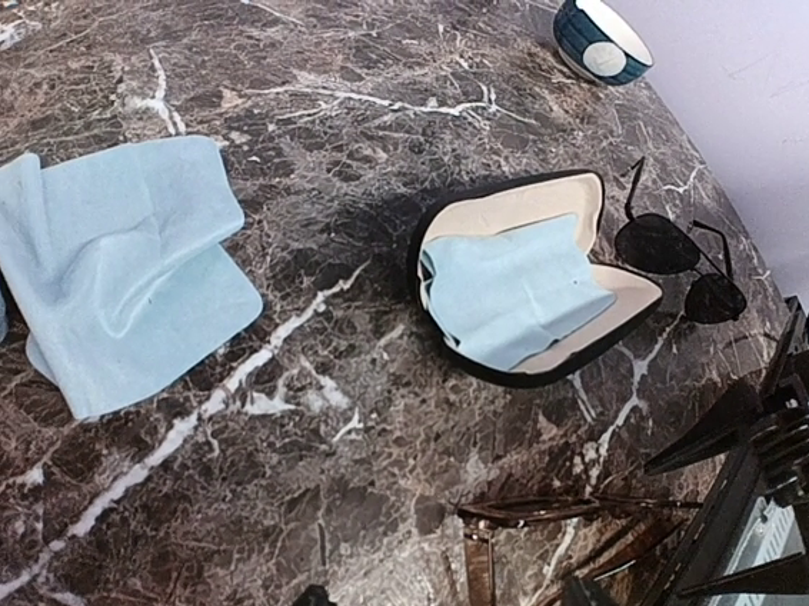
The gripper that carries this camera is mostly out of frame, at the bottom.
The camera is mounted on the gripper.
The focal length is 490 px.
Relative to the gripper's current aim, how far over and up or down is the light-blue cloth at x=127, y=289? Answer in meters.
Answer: Adjust 0.120 metres to the left and 0.042 metres up.
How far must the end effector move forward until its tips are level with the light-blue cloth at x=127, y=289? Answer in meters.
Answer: 0.089 metres in the pointing direction.
